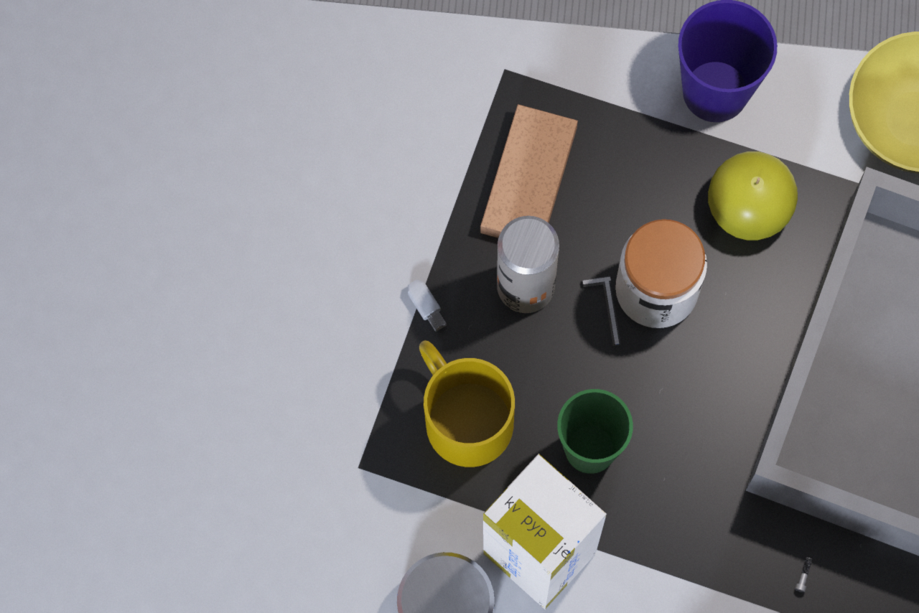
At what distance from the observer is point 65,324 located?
2129 millimetres

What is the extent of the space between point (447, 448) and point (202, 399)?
23.7cm

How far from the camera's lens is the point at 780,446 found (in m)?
2.014

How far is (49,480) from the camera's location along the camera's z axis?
6.856 feet

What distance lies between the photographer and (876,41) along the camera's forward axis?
3.145m

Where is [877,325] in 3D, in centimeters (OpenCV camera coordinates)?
(38.0, 1.7, 211.7)

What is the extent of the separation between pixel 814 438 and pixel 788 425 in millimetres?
79

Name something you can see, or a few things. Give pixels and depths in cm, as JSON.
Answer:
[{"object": "can", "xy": [527, 263], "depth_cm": 199.9}, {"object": "bolt", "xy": [803, 576], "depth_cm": 205.1}]

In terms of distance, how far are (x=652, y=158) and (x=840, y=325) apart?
0.232 m

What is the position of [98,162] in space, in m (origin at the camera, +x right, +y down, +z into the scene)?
(-0.337, -0.134, 2.171)

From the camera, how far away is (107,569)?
6.783 ft

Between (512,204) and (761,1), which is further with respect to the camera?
(761,1)

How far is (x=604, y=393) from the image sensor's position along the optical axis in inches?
79.08

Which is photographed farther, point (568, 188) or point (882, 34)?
point (882, 34)

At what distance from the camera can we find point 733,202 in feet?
6.833

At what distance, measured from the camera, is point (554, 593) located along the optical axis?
6.617 ft

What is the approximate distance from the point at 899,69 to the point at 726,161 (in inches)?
7.98

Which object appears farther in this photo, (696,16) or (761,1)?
(761,1)
